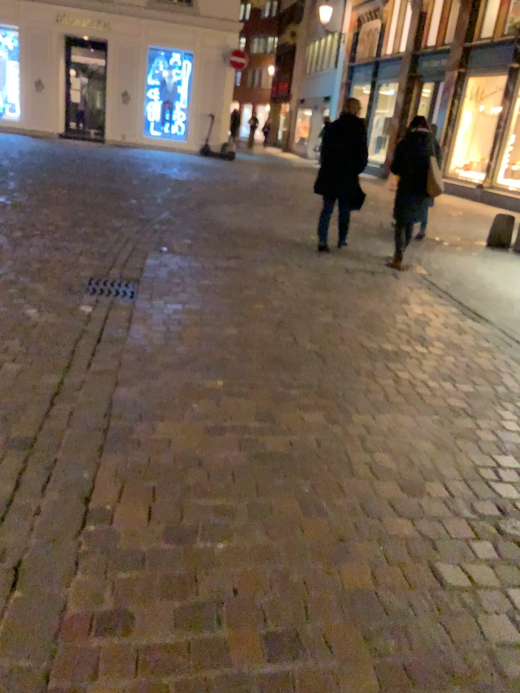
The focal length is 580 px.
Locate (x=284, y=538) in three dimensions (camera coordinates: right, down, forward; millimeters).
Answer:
(85, 670, 1942)

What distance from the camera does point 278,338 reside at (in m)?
3.71

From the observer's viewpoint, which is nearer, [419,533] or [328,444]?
[419,533]

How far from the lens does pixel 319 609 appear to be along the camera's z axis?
1668mm

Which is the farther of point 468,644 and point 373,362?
point 373,362

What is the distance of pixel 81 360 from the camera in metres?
3.12

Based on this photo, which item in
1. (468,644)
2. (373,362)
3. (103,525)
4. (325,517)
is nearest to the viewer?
(468,644)

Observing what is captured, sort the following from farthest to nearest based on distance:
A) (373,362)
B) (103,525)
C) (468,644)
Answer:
(373,362)
(103,525)
(468,644)

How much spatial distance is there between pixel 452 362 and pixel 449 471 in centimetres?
137

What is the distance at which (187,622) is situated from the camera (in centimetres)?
159

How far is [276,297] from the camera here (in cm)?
452

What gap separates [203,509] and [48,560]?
1.75 ft

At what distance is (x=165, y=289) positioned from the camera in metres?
4.44

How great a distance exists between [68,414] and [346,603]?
1487 millimetres

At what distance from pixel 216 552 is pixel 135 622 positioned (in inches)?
13.8

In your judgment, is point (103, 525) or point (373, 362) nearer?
point (103, 525)

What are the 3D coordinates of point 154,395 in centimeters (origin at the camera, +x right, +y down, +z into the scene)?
(-51, 28, 283)

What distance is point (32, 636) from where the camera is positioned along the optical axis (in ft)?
4.98

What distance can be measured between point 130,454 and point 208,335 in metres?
1.41

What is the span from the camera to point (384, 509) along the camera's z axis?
216 centimetres

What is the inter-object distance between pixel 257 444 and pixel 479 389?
154 centimetres

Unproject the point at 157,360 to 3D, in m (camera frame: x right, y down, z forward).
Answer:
(-0.57, 0.12, 3.22)

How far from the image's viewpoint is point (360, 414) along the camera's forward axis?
2857mm
